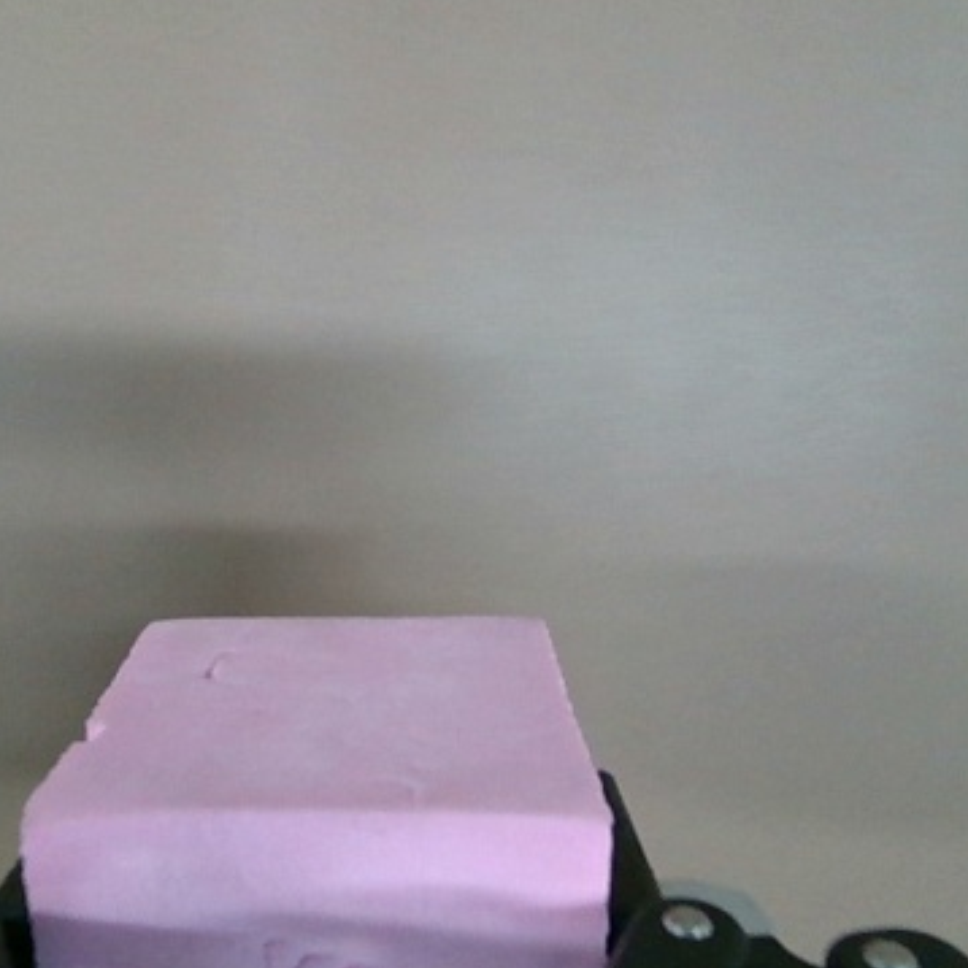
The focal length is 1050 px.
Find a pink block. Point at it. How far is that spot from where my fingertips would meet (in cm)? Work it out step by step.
Where the fingertips would meet: at (345, 809), depth ≈ 16.4 cm
Pink block: at (320, 844), depth ≈ 11.0 cm
Ahead = object depth - fingertip depth = 11.0 - 16.4 = -5.4 cm
Right of the fingertips ≈ 0.1 cm
Down from the fingertips ≈ -1.6 cm
Distance = √(ahead² + right² + down²) = √((-5.4)² + 0.1² + (-1.6)²) = 5.6 cm
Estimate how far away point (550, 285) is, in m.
0.28
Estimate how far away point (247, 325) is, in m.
0.28
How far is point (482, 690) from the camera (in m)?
0.14
